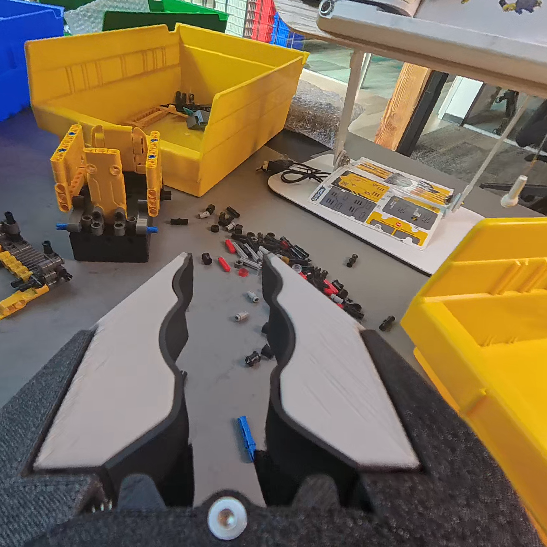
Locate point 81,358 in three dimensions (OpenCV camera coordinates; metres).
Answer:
(-0.046, 0.021, 0.078)

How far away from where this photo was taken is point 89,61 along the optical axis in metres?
0.396

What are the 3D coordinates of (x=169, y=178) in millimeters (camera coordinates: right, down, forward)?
(-109, -97, 355)

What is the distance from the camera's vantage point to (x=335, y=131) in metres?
0.547

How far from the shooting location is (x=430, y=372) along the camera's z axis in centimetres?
24.1

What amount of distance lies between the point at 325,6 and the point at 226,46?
27.3 cm

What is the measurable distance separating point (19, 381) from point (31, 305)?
0.060m

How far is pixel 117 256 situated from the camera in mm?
263

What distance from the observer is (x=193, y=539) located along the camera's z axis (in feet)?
0.151

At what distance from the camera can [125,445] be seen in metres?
0.061

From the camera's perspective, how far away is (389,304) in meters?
0.296

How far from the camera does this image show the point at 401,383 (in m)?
0.082

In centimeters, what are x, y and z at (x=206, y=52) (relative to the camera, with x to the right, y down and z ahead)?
(-10.5, -33.1, 54.0)

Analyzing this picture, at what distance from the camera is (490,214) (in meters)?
0.464

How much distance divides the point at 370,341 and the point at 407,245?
29.4 centimetres
